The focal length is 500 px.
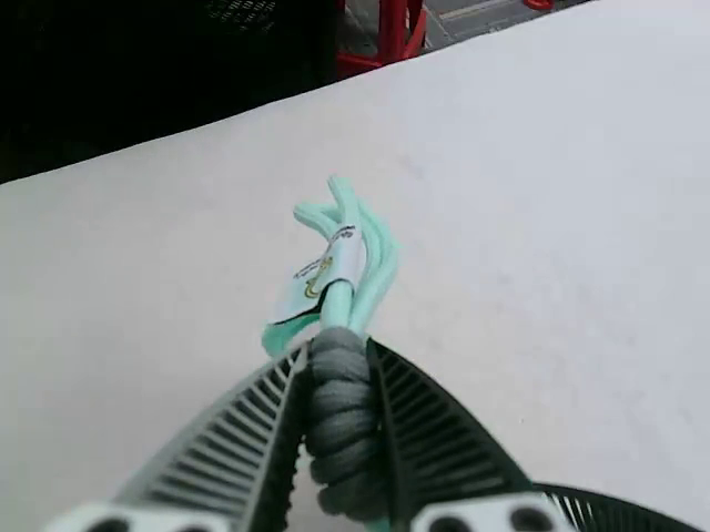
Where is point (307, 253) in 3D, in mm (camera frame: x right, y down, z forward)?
(-42, -11, 440)

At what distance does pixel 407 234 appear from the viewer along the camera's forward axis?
17.71 inches

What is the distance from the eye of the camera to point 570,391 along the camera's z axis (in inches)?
15.19

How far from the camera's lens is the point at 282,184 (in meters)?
0.48

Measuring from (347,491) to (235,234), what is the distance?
1.189 ft

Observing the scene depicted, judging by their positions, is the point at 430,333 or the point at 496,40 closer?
the point at 430,333

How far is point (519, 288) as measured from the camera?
42.5 cm

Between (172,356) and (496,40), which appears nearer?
(172,356)

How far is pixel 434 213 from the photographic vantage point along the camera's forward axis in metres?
0.46

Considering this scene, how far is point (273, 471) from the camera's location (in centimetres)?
9.1

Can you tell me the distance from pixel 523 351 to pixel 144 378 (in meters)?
0.29

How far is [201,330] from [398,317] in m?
0.16

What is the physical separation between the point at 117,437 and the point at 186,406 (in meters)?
0.05

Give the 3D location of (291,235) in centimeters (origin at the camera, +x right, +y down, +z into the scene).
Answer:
(-5.8, -2.7, 44.9)

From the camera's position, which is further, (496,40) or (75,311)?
(496,40)

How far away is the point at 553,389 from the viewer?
1.265 ft

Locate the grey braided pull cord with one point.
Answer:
(340,421)

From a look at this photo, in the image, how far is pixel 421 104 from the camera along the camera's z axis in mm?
526
